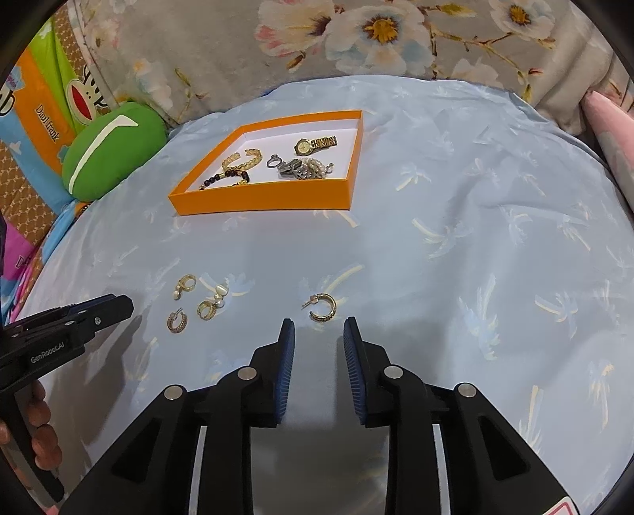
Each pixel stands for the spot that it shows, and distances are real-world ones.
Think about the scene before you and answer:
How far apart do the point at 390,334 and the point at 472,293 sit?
2.38 inches

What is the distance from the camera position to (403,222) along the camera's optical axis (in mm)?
189

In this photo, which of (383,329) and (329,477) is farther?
(383,329)

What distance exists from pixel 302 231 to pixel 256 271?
0.169 ft

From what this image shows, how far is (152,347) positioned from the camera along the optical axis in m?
0.151

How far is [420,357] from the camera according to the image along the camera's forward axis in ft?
0.390

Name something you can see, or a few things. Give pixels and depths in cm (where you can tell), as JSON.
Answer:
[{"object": "single gold hoop earring", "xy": [323, 306]}, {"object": "orange box", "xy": [261, 200], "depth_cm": 22.0}]

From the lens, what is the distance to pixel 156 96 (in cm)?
43.3

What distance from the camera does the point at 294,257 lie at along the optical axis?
0.185m

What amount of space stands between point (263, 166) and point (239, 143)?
0.116 metres

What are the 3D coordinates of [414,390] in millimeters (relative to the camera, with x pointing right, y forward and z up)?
(30, 67, -40)

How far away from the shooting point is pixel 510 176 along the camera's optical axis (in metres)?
0.209

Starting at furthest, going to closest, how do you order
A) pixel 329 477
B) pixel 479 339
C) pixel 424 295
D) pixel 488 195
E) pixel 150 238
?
1. pixel 150 238
2. pixel 488 195
3. pixel 424 295
4. pixel 479 339
5. pixel 329 477

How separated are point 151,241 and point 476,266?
12.72 inches

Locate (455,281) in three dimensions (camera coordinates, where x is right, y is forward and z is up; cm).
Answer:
(8.8, 14.2, -1.0)

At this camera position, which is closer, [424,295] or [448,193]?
[424,295]

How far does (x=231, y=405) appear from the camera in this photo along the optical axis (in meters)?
0.061

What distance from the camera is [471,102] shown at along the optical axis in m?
0.296
